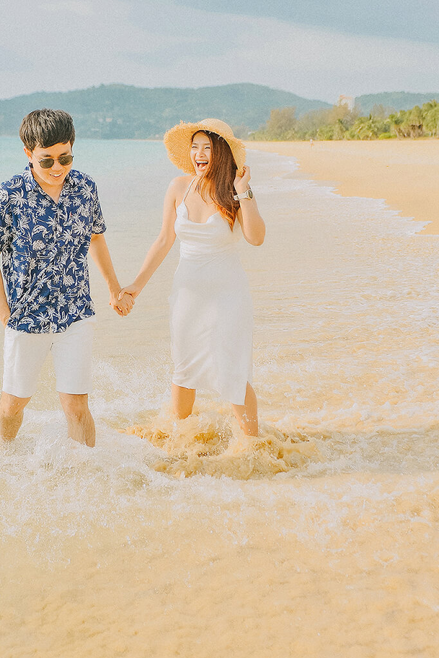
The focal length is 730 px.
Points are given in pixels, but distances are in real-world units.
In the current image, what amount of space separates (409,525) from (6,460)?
7.41 feet

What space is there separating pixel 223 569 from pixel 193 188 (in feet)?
6.59

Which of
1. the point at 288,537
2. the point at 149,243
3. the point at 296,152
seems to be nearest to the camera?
the point at 288,537

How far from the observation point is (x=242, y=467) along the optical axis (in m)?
4.15

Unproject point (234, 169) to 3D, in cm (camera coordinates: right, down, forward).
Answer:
(8, -90, 403)

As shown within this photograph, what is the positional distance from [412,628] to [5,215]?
258 cm

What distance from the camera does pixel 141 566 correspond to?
3.25 meters

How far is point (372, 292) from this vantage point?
880 cm

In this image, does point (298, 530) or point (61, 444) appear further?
point (61, 444)

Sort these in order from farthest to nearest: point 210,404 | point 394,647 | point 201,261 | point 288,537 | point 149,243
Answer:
point 149,243
point 210,404
point 201,261
point 288,537
point 394,647

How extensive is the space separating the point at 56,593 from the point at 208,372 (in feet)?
5.05

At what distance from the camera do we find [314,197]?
2280 centimetres

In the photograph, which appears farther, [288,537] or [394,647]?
[288,537]

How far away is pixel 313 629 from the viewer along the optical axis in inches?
111

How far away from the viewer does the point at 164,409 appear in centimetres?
495

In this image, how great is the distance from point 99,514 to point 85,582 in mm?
566

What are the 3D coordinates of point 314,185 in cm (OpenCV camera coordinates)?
(374, -568, 2855)

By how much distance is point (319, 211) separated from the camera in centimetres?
1825

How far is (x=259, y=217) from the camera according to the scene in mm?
3781

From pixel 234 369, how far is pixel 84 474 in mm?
1002

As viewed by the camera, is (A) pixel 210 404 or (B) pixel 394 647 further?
(A) pixel 210 404

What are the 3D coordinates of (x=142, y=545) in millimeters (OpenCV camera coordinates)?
(-354, 988, 3412)

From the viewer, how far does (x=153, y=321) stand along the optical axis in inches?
304
